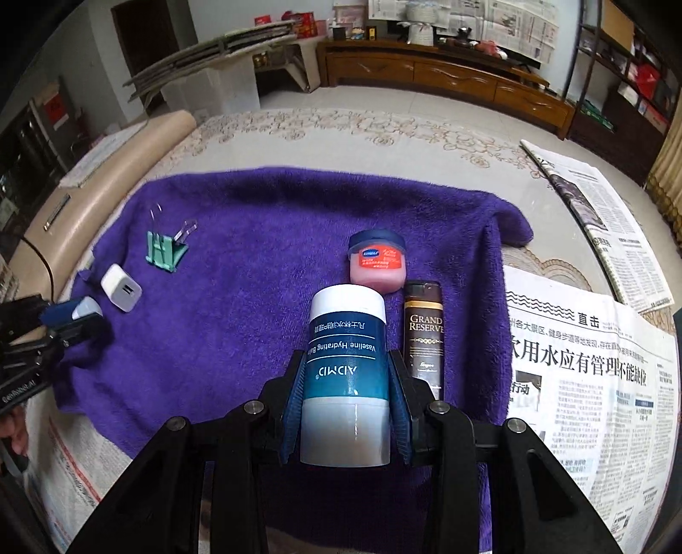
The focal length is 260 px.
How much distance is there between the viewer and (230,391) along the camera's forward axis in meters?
0.131

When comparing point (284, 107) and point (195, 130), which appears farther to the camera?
point (284, 107)

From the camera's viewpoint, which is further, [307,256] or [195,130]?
[195,130]

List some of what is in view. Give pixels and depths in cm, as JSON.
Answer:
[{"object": "purple towel", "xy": [239, 324], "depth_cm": 15.1}]

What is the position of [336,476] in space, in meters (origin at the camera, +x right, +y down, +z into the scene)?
(-0.005, 0.092, 0.107)

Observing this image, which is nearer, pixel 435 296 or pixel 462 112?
pixel 435 296

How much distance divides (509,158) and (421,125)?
0.390ft

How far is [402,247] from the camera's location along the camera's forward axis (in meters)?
0.152

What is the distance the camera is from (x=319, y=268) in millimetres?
168

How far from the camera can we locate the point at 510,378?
0.097 metres

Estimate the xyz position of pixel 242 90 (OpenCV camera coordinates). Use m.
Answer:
(-0.563, -1.092, 1.039)

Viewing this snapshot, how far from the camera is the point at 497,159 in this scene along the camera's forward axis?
0.241 m

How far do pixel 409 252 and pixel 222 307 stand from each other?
12.8 cm

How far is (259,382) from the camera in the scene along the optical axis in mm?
133

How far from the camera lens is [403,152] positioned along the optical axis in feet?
0.802

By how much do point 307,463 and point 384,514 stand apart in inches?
2.38

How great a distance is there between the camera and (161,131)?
292 mm

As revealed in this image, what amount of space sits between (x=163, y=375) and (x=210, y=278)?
7.7 cm
